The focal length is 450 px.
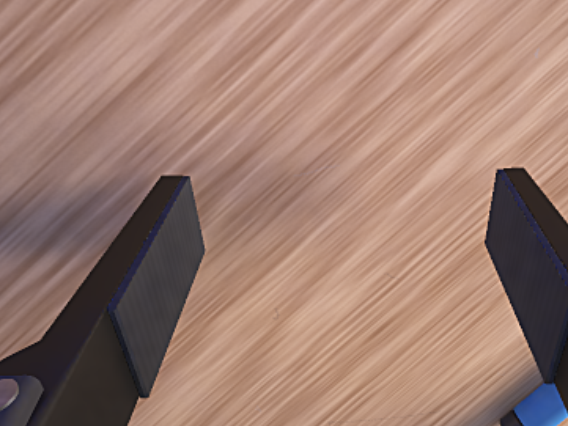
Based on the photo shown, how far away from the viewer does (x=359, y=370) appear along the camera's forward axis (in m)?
0.167

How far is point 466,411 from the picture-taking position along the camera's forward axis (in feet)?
0.626

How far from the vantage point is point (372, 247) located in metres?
0.140

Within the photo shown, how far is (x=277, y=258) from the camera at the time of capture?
0.137 meters

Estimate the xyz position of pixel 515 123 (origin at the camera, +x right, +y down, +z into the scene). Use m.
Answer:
(0.069, -0.026, 0.124)

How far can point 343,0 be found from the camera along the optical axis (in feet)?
0.332

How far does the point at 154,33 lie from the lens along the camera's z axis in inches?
3.97

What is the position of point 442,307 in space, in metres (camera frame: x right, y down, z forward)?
(0.056, 0.033, 0.158)

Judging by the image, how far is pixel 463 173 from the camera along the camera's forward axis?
13.1 centimetres

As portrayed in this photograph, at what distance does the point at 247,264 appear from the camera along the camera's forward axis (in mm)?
137

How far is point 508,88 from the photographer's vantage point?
0.118m
